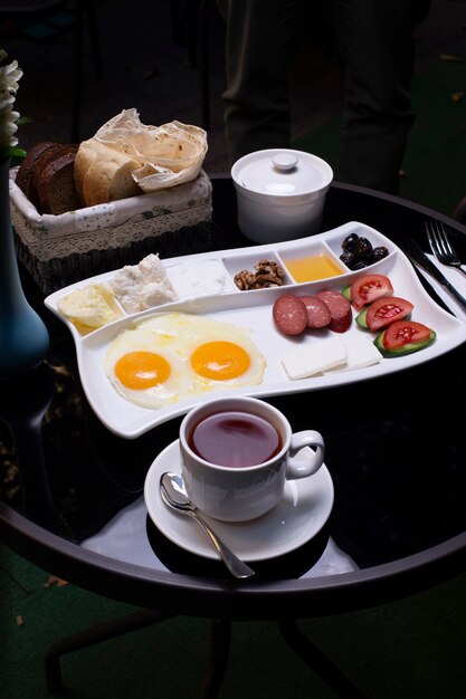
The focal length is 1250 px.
- Judging by the image, how wide do you think the teacup is?
A. 42 millimeters
B. 190 millimeters
C. 89 millimeters
- C
- Tell me the actual length of the wicker basket near (111, 231).
A. 104 millimeters
B. 194 millimeters
- B
- Give the true size of the fried egg along its longest axis.
A. 137 millimeters
B. 85 millimeters
- A
- Check which of the wicker basket near (111, 231) and the teacup is farther from the camera.
A. the wicker basket
B. the teacup
- A
- hey which is further back, the fried egg or the sugar bowl lid
A. the fried egg
B. the sugar bowl lid
- B
- How long is the sugar bowl lid, measured along its longest visible side?
A. 57 millimeters
B. 106 millimeters
- B
- the depth at the teaspoon?
A. 7078 millimeters
B. 1835 millimeters
C. 934 millimeters
D. 3604 millimeters
- C
